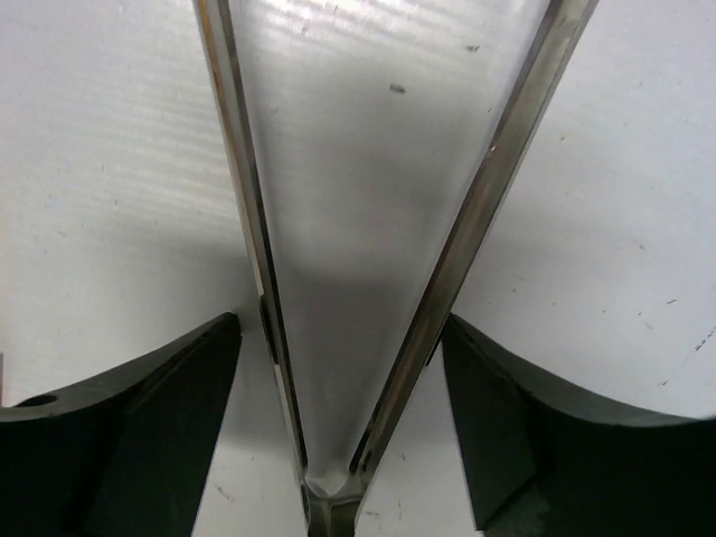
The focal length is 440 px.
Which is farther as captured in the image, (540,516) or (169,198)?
(169,198)

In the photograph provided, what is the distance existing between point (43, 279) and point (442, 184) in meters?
0.131

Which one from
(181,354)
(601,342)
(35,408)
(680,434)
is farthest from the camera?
(601,342)

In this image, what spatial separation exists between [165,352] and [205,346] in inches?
0.56

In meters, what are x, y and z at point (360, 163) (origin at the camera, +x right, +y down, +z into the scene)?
(0.001, -0.033, 0.128)

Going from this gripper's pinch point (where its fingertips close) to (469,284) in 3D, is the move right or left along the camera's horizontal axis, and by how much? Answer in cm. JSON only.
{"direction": "right", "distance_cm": 4.4}

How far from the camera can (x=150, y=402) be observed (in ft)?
0.286

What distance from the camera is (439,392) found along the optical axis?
6.57 inches

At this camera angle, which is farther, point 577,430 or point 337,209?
point 337,209

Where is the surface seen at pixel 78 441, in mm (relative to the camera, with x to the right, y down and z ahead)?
(-42, 25, 65)

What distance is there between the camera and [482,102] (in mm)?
122

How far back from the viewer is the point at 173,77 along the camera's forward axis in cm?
11.6

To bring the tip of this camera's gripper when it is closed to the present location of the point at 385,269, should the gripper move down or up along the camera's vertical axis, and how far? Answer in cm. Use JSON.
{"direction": "up", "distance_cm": 1.9}

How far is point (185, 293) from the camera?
144 mm

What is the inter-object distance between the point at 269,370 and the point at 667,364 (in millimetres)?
151

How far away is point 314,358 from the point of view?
0.517 ft

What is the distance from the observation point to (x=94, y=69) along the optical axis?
11.4cm

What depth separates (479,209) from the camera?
0.446ft

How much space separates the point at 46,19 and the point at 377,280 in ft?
0.372

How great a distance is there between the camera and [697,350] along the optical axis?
6.44 inches

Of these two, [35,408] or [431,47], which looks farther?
[431,47]

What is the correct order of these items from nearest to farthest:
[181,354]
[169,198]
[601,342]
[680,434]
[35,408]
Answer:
[680,434] < [35,408] < [181,354] < [169,198] < [601,342]

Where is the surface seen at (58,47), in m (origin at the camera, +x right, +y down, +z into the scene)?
(-0.077, -0.059, 0.112)

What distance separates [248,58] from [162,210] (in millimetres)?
51

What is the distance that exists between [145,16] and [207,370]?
3.68 inches

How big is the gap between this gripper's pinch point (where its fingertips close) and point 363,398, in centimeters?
3.6

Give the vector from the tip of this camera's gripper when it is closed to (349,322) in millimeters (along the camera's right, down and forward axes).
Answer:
(3, 0, 2)
